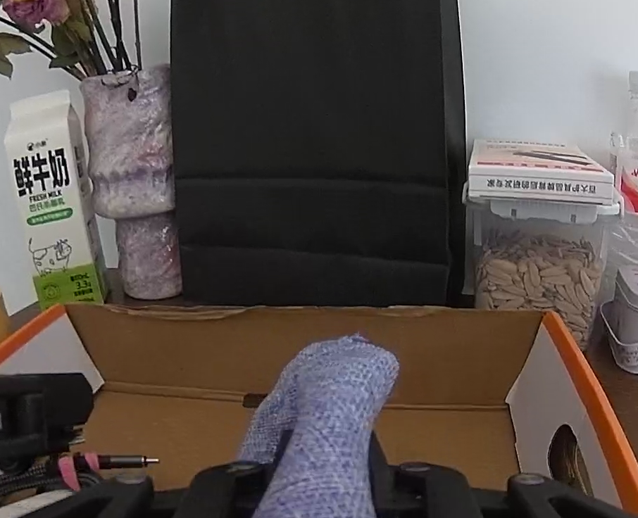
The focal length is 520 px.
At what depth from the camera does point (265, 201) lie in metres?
0.449

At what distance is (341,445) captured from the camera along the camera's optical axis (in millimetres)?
96

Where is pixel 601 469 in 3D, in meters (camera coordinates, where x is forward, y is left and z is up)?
(0.170, -0.111, -0.079)

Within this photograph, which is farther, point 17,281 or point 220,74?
point 17,281

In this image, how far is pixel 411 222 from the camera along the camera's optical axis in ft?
1.313

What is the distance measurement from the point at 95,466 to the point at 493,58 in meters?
0.449

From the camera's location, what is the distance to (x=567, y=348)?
243mm

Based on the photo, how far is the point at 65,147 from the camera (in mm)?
472

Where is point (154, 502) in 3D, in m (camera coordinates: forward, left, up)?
(0.083, 0.030, -0.043)

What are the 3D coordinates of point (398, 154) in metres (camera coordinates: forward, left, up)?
(0.388, -0.059, 0.080)

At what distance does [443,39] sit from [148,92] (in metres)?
0.275

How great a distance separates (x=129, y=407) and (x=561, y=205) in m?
0.327

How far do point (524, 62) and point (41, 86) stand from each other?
63.5 cm

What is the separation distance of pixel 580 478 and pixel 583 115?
13.74 inches

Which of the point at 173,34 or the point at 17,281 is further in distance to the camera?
the point at 17,281

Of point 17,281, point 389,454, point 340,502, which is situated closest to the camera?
point 340,502

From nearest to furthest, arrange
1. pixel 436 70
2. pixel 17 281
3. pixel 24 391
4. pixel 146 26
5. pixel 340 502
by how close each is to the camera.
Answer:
pixel 340 502 → pixel 24 391 → pixel 436 70 → pixel 146 26 → pixel 17 281

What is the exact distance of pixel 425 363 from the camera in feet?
1.011

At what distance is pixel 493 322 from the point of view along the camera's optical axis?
0.292m

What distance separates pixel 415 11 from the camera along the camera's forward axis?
1.139 ft

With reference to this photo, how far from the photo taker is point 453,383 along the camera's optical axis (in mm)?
309

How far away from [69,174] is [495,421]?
443 millimetres

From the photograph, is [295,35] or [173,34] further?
[173,34]
